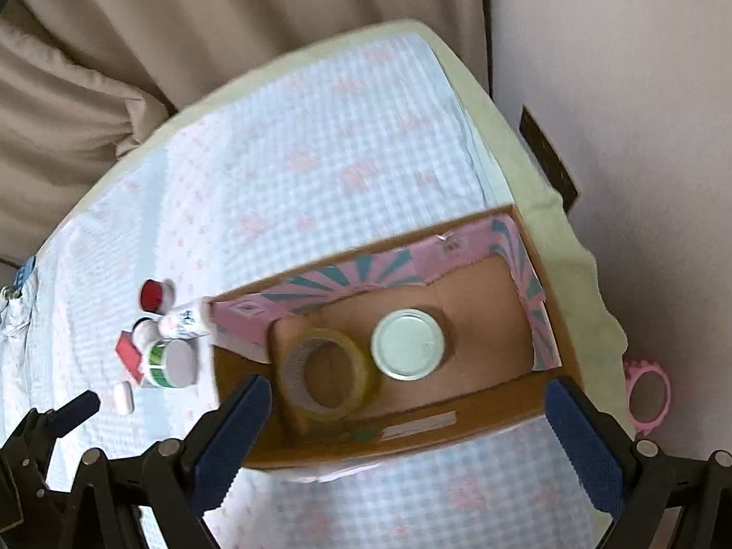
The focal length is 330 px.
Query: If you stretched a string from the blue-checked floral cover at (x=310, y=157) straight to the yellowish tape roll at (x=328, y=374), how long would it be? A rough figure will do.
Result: Roughly 30 cm.
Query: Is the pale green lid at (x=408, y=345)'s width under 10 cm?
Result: Yes.
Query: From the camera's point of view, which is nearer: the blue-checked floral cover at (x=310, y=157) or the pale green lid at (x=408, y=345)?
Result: The pale green lid.
